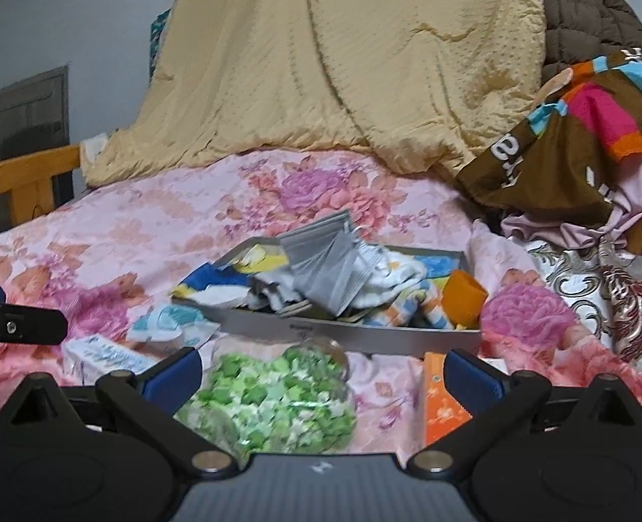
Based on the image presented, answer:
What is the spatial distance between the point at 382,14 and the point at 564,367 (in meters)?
1.033

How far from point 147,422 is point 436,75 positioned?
1.042 meters

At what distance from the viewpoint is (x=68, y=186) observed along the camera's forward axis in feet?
4.480

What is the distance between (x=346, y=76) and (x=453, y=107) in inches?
11.15

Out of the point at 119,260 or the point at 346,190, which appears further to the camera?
the point at 346,190

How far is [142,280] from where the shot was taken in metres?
0.457

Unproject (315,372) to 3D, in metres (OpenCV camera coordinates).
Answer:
(-0.004, 0.091, 0.298)

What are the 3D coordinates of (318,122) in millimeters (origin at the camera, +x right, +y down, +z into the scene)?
(-5, -316, 827)

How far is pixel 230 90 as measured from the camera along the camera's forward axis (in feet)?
2.914

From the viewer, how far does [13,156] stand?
56.75 inches

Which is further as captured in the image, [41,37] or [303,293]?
[41,37]

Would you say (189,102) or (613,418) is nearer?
(613,418)

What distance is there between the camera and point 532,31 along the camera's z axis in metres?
0.616

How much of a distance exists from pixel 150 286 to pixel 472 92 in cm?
79.2

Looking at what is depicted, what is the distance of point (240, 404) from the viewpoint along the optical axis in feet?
0.878

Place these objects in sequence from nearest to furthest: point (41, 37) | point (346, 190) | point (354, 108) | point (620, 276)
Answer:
point (620, 276), point (346, 190), point (354, 108), point (41, 37)

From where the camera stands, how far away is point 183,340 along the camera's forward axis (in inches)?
13.57

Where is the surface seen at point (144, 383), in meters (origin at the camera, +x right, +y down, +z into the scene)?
(-0.048, 0.033, 0.092)

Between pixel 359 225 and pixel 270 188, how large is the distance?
19.9cm

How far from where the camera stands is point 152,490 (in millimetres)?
45

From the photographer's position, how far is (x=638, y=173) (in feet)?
1.363

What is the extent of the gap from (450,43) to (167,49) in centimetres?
90.1

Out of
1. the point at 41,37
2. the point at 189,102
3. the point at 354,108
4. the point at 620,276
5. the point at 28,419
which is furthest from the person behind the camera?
the point at 41,37
